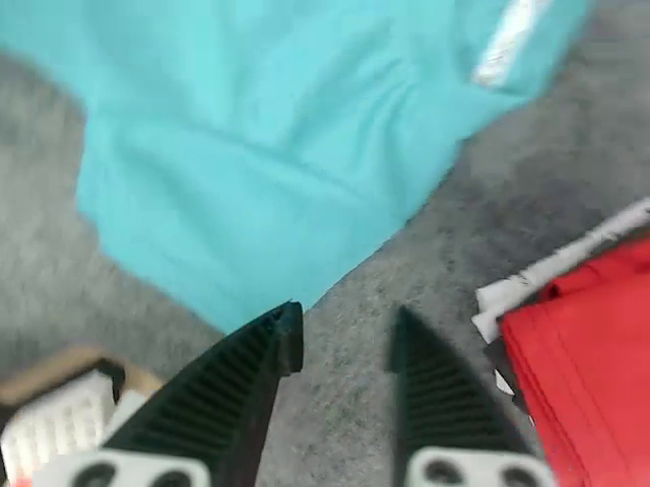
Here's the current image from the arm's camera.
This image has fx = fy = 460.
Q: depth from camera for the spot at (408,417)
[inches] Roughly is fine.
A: approximately 3in
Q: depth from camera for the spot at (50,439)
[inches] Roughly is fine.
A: approximately 9in
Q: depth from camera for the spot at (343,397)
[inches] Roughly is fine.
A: approximately 10in
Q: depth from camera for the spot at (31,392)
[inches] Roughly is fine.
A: approximately 9in
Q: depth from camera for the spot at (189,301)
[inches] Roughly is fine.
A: approximately 9in
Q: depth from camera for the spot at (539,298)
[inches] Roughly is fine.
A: approximately 8in
